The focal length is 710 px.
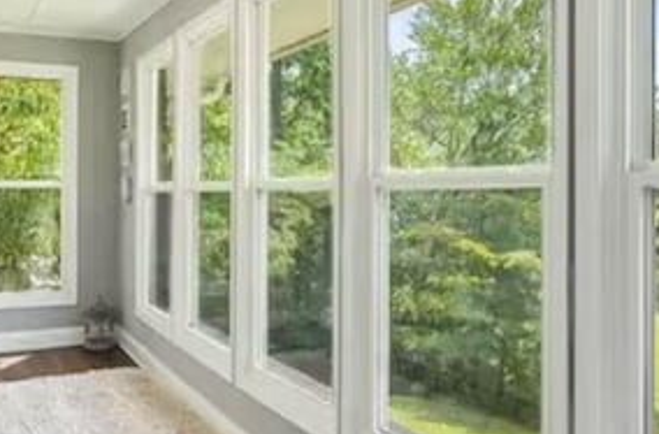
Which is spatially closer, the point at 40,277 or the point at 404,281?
the point at 404,281

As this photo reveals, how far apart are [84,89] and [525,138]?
446cm

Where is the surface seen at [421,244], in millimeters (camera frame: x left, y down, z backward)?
(-291, 88, -2418)

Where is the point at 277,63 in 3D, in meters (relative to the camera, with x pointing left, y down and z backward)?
(0.26, -0.73, -3.33)

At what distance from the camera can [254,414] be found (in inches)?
134

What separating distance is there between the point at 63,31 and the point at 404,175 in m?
4.04

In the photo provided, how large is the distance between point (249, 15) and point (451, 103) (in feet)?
4.89

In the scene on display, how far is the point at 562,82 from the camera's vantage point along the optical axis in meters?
1.81

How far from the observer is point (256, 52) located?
11.3 feet

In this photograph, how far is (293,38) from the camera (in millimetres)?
3209

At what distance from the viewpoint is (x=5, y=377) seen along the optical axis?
466cm

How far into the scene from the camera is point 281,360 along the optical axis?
10.9ft

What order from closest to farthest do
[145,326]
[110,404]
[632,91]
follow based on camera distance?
[632,91] < [110,404] < [145,326]

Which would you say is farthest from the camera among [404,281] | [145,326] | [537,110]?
[145,326]

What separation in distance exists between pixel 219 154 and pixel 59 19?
6.88 ft

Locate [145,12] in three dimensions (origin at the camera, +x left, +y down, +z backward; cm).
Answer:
(132, -146, -491)

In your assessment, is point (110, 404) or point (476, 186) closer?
point (476, 186)

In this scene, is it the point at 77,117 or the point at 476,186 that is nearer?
the point at 476,186

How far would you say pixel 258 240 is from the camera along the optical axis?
341 centimetres

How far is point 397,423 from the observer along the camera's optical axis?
2.55 metres

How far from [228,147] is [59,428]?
5.73 ft

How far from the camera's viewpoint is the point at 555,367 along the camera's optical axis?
1.85 meters

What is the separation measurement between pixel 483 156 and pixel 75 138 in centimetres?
427
